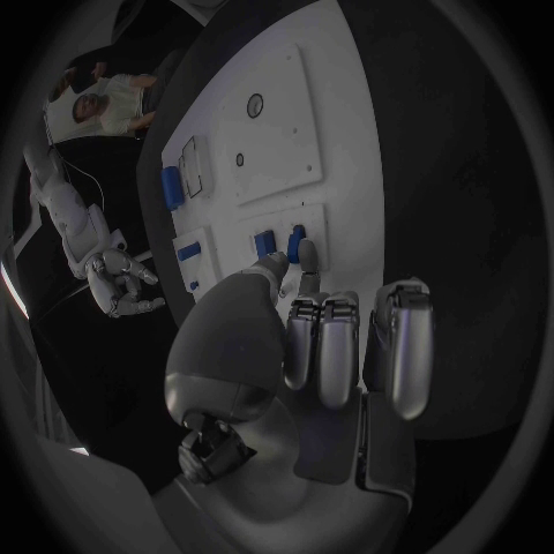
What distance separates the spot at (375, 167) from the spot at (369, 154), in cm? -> Straight line: 1 cm.
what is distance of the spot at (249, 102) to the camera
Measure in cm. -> About 13 cm from the camera.
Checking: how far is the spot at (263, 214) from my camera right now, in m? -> Estimated at 0.18 m.
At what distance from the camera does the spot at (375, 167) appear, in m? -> Looks like 0.10 m.
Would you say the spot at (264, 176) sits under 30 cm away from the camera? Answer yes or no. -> yes
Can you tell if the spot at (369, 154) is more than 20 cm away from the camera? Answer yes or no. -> no
